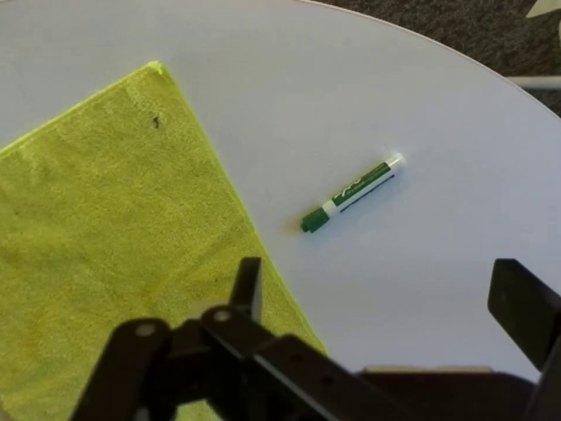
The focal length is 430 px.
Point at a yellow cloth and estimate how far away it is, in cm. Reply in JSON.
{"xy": [88, 234], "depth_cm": 40.5}
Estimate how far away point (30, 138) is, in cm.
37.5
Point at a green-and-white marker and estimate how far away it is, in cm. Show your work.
Pixel: (381, 173)
Endpoints: (302, 229), (403, 158)
Span in pixels = sqrt((403 - 302)^2 + (229 - 158)^2) = 123 px
True span: about 12.3 cm
Depth = focal length * true span / span in pixels = 430 * 12.3 / 123 = 43.0 cm
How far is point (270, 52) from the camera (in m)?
0.382
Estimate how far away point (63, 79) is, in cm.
36.7
